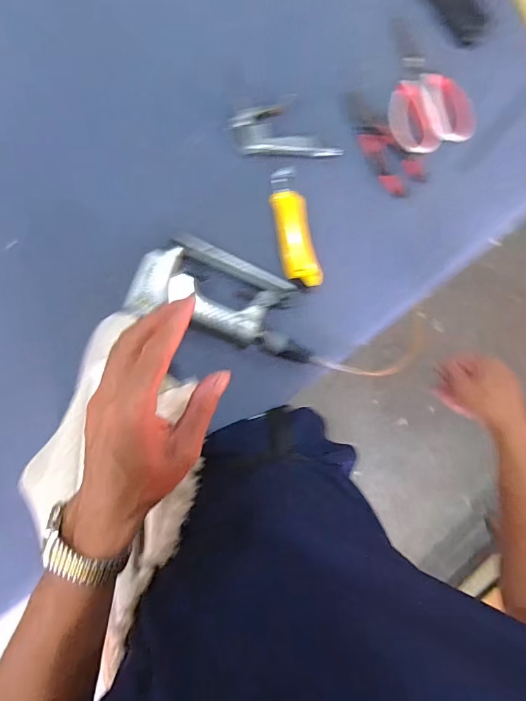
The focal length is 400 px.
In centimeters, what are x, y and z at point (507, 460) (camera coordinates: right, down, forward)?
(27.3, 12.2, 44.6)

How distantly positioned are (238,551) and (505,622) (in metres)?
0.189

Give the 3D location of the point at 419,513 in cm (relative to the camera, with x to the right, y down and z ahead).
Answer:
(54.8, 57.3, 140.9)

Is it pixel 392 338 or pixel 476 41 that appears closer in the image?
pixel 476 41

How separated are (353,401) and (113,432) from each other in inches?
47.76

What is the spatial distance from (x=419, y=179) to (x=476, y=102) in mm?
135

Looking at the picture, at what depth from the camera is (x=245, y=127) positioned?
53.5cm

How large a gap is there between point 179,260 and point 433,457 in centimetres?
120.5

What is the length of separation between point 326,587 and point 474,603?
8.9cm

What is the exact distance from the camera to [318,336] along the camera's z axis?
611mm

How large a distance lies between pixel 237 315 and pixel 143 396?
29.9cm

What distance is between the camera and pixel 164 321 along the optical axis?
0.269 m

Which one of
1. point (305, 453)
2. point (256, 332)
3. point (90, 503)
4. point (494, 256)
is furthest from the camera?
point (494, 256)

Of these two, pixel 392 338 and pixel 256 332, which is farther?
pixel 392 338

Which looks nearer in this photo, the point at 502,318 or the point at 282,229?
the point at 282,229

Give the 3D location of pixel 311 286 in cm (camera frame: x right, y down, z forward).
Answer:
(6.7, -8.9, 55.1)

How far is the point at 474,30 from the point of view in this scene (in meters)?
0.553

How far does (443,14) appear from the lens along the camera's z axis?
1.856 feet

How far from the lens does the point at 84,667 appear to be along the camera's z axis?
268 millimetres

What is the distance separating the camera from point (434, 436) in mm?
1371

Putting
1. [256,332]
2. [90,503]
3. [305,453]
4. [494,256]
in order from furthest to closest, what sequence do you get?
[494,256] → [256,332] → [305,453] → [90,503]

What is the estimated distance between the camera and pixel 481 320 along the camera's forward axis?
1.396m

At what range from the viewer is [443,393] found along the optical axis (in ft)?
1.870
